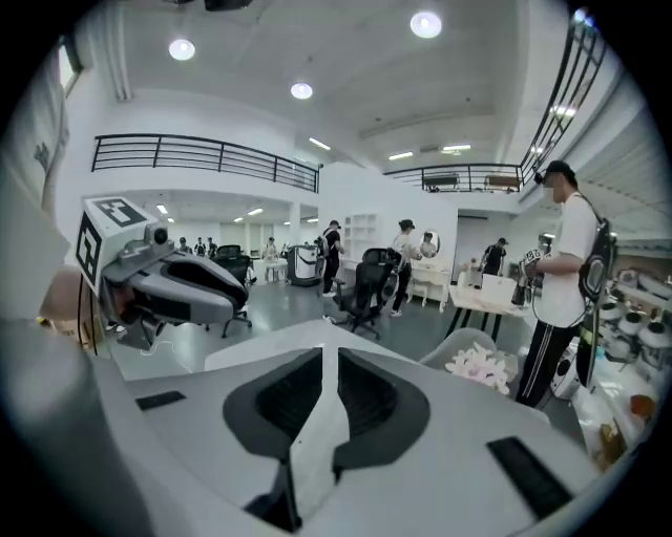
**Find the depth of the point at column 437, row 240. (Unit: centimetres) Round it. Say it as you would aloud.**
two hundred ninety-seven centimetres

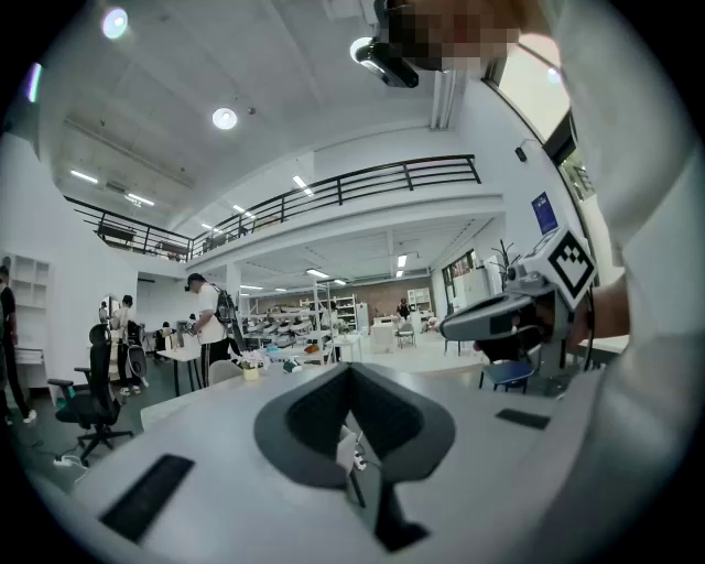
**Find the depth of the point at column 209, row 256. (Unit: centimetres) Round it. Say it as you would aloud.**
three hundred thirty-nine centimetres

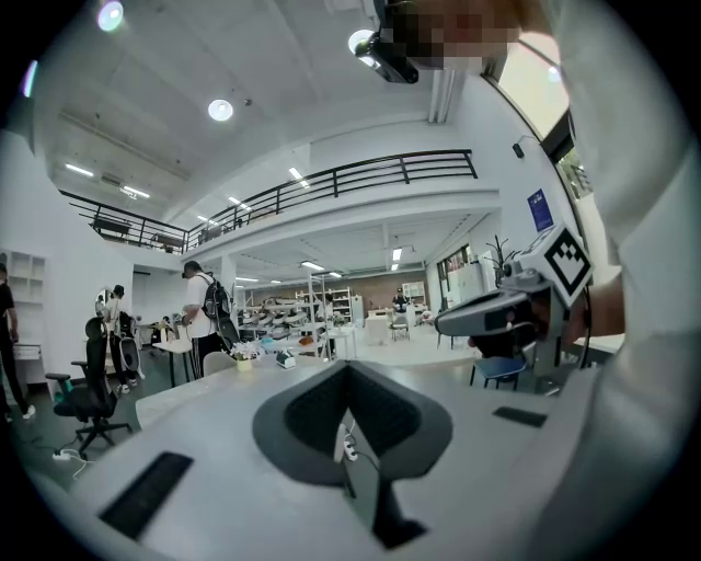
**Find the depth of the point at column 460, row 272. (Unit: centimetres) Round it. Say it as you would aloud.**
three hundred nineteen centimetres

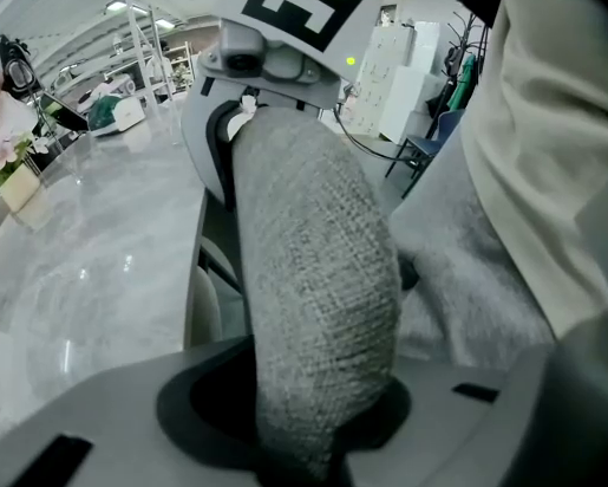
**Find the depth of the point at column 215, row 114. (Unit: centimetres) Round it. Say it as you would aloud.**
eleven centimetres

